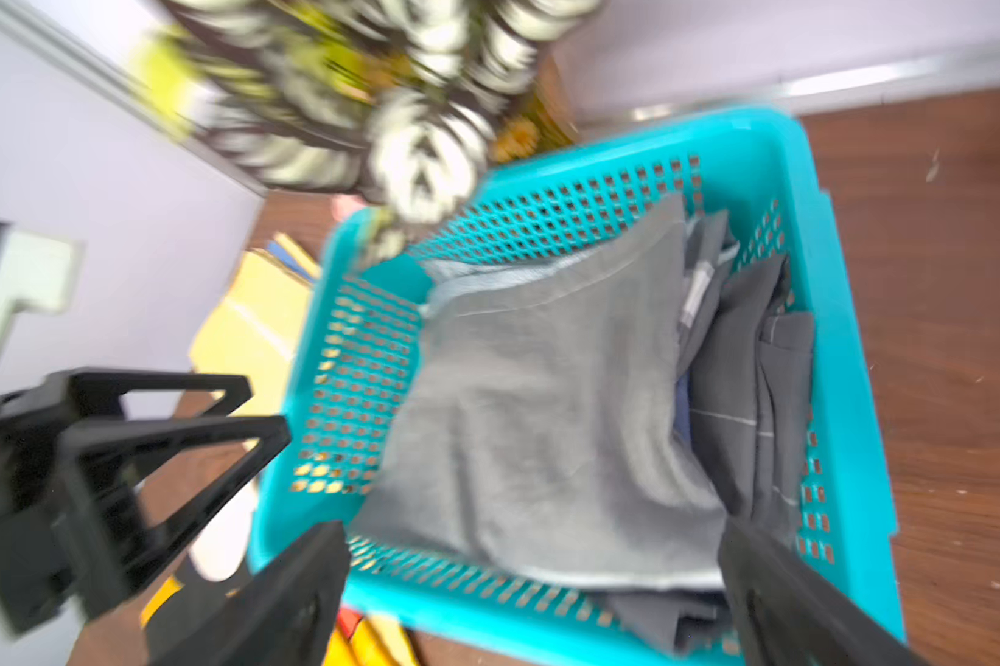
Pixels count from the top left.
The planar move that aligns the end effector with the basket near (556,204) is 34 millimetres to the right and 22 millimetres up.
Along where the gripper points, the separation between its tips and the basket is 232 millimetres.
